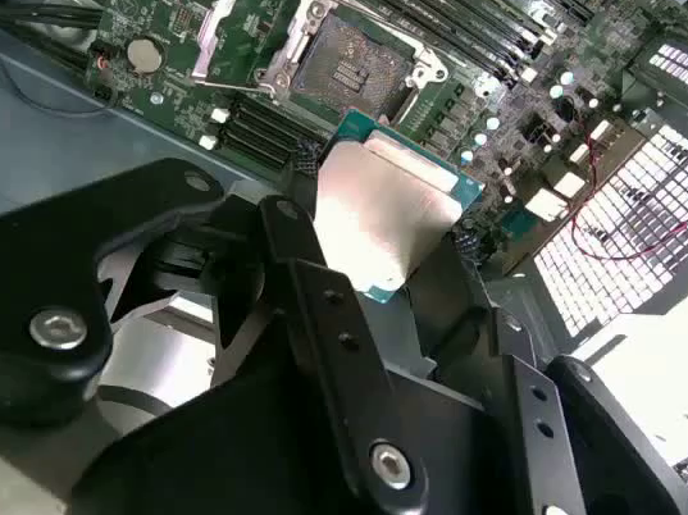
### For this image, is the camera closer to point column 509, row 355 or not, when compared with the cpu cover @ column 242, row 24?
Yes

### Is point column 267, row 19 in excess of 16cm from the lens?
Yes

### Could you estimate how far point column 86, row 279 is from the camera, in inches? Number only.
2.7

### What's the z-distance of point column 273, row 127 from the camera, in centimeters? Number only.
32.7

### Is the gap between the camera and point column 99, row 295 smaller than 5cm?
No

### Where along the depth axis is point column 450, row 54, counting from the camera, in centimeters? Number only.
30.1

